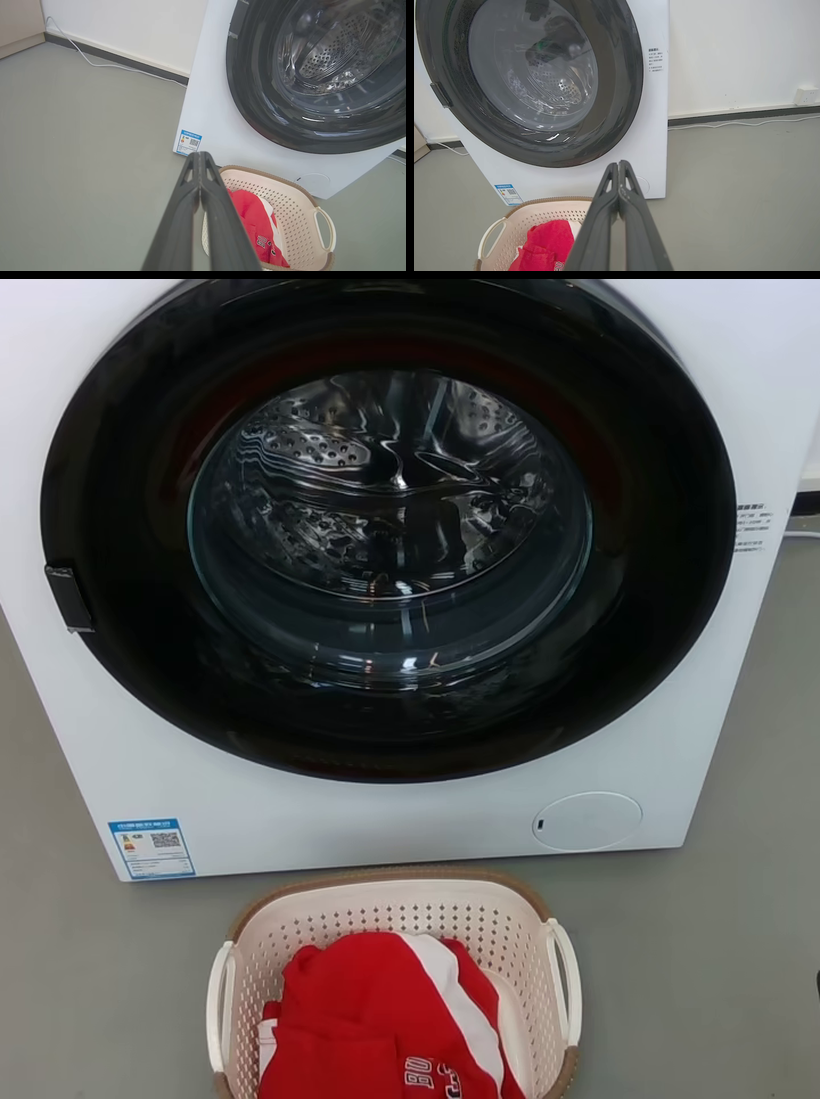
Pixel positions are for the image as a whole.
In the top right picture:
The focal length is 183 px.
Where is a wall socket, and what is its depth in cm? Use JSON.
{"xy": [806, 96], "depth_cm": 96.4}
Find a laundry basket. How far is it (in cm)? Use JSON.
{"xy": [537, 218], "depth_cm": 57.1}
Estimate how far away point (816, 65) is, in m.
0.894
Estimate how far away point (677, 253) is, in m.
0.513
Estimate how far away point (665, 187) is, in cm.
62.0
